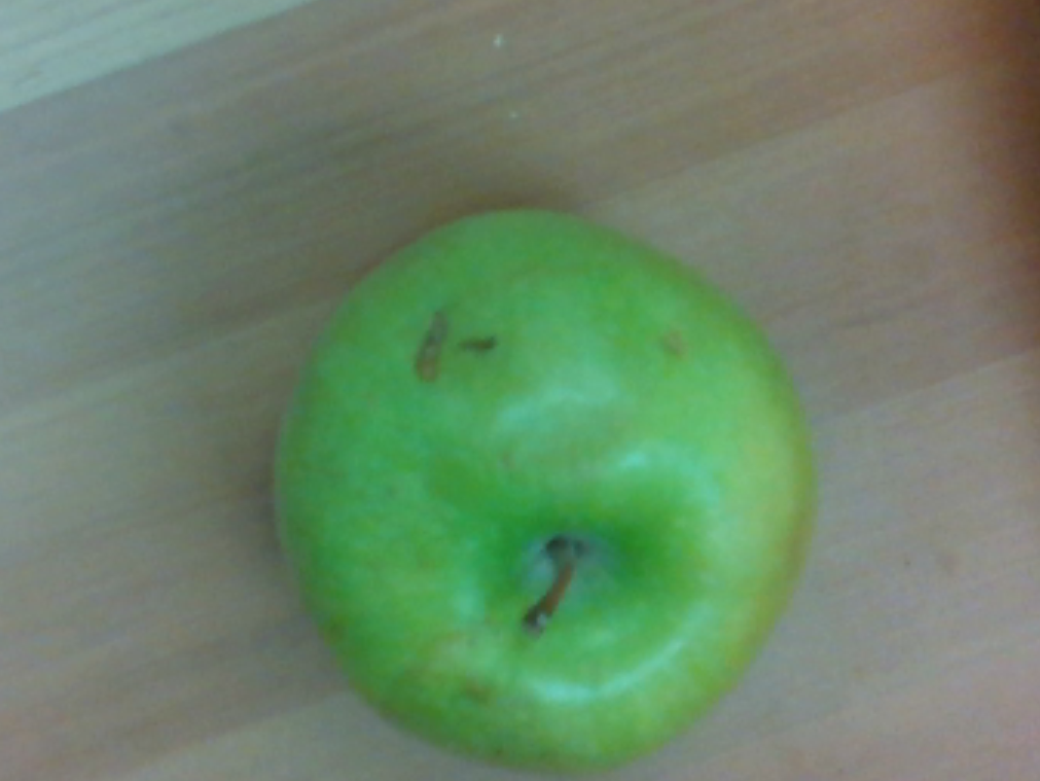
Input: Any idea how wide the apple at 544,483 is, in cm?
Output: approximately 6.4 cm
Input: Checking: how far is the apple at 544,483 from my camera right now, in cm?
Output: approximately 21.8 cm
